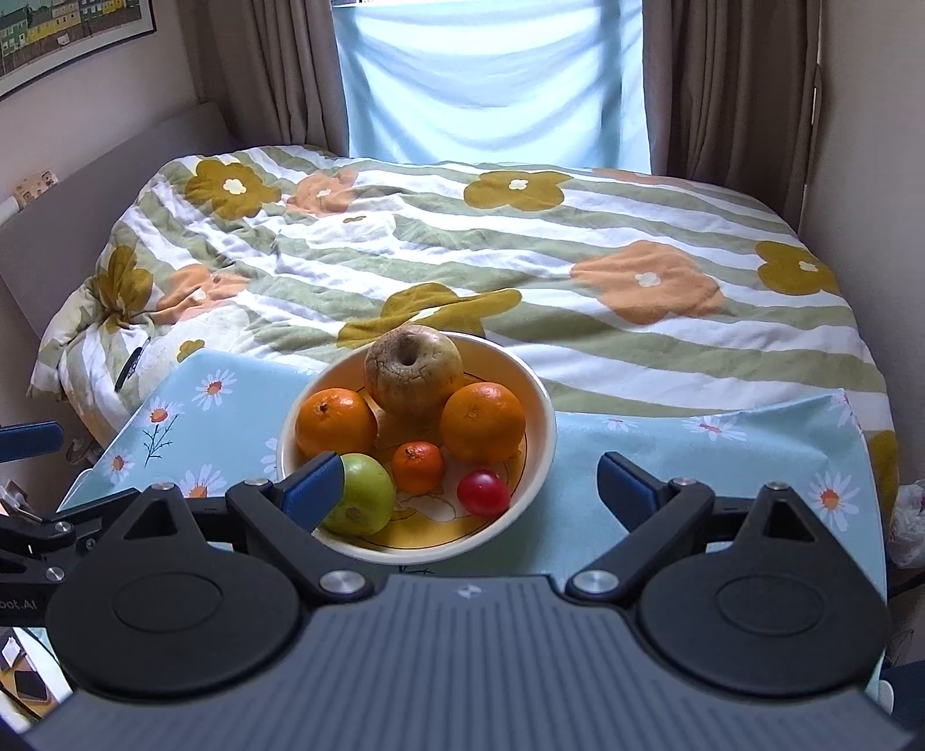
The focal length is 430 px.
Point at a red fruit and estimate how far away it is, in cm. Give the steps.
Pixel: (482, 492)
Endpoints: (467, 511), (501, 478)
Size in pixels = sqrt((501 - 467)^2 + (511 - 478)^2) = 47 px
True size ≈ 3.0 cm
Distance from the camera = focal length * true size / size in pixels = 430 * 3.0 / 47 = 27.4 cm
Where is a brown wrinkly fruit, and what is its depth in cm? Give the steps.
Pixel: (413, 369)
Endpoints: (384, 411), (440, 332)
Size in pixels = sqrt((440 - 384)^2 + (411 - 332)^2) = 97 px
True size ≈ 7.0 cm
Distance from the camera = focal length * true size / size in pixels = 430 * 7.0 / 97 = 31.0 cm
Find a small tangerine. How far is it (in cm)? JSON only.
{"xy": [417, 466], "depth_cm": 27.3}
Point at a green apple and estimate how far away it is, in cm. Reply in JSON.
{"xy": [361, 493], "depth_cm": 24.3}
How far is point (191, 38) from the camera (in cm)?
108.2
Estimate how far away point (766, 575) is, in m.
0.050
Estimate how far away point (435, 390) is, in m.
0.296
